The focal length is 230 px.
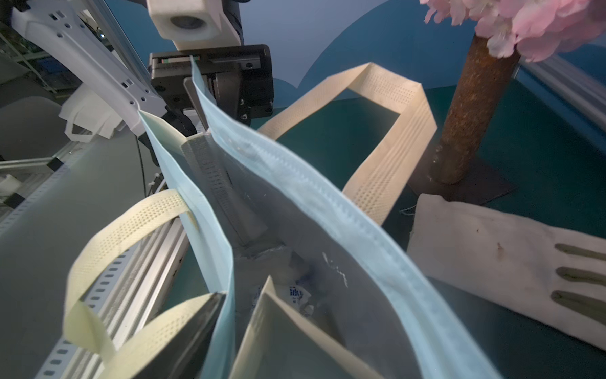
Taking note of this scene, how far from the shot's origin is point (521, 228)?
0.326 m

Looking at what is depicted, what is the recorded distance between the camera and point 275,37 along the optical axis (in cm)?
59.1

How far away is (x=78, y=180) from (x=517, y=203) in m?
0.984

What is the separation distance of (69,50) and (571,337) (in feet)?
2.295

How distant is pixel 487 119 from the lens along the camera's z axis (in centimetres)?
30.2

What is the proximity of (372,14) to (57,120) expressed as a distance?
1.107 m

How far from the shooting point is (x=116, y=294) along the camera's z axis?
0.388 metres

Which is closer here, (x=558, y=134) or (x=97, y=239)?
(x=97, y=239)

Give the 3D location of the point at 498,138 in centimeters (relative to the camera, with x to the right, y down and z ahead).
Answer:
(39.5, -9.6, 45.4)

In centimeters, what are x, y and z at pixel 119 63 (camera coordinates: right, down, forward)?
(-28.8, -18.4, 34.8)

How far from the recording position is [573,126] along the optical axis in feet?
1.434

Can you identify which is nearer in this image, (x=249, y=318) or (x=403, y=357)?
(x=403, y=357)

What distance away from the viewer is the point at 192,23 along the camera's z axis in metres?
0.132

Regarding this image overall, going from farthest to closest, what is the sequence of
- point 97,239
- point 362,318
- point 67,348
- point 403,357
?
point 67,348
point 362,318
point 97,239
point 403,357

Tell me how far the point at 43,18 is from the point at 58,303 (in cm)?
40.6

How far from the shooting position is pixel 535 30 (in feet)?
0.545

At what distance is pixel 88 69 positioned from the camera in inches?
12.70

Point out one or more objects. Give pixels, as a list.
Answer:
- ice pack [294, 293]
